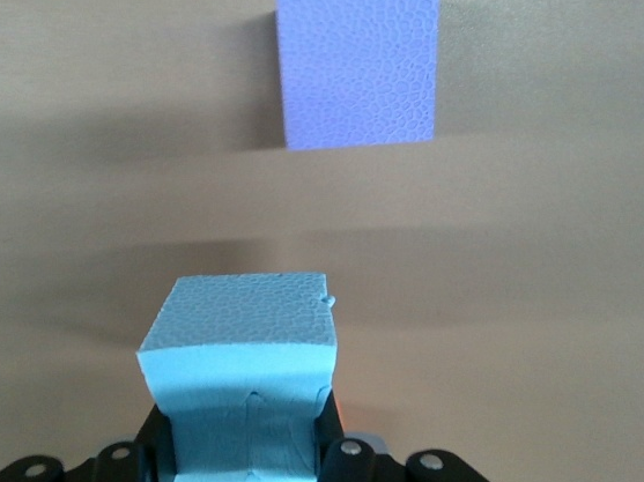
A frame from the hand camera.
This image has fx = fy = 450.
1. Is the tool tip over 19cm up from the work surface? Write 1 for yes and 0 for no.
0
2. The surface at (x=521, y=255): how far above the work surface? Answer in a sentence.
Its height is 0cm.
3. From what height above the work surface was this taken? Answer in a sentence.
It's 24cm up.
